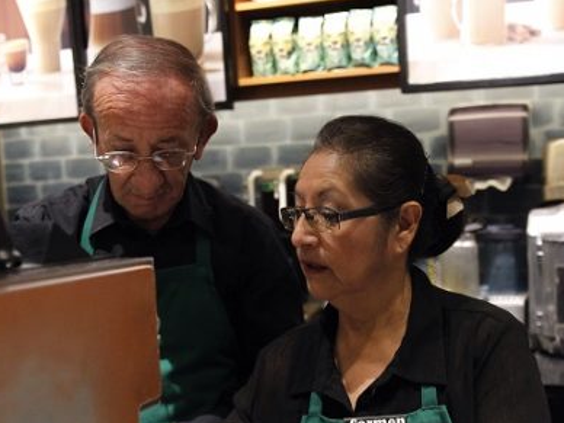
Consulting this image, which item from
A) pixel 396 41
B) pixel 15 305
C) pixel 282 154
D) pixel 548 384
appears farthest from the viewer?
pixel 282 154

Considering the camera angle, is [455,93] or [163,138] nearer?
[163,138]

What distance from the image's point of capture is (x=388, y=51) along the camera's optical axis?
3068mm

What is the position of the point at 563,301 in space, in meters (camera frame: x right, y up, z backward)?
(1.08, -0.35, -2.75)

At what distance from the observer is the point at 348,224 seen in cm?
144

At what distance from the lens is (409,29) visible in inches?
116

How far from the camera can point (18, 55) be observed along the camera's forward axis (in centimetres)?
358

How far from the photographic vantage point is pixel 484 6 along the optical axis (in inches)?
111

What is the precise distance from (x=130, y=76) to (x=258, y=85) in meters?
1.89

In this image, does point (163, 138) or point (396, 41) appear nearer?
point (163, 138)

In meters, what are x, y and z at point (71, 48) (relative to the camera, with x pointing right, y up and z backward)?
(-0.96, 0.74, -3.42)

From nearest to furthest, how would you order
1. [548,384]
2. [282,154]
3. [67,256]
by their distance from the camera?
[67,256]
[548,384]
[282,154]

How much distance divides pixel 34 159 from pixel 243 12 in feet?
5.66

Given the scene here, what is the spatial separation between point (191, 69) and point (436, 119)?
2.15 metres

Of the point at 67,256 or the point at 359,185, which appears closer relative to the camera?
the point at 67,256

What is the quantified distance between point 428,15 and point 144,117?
182cm

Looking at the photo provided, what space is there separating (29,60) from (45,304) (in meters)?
3.18

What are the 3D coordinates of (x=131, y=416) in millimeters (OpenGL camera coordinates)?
(-156, -213, -764)

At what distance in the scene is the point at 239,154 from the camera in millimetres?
3844

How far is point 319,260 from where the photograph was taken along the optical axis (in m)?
1.45

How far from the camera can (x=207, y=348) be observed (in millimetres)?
1607

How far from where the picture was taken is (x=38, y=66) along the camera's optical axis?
139 inches

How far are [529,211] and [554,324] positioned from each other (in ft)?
2.13
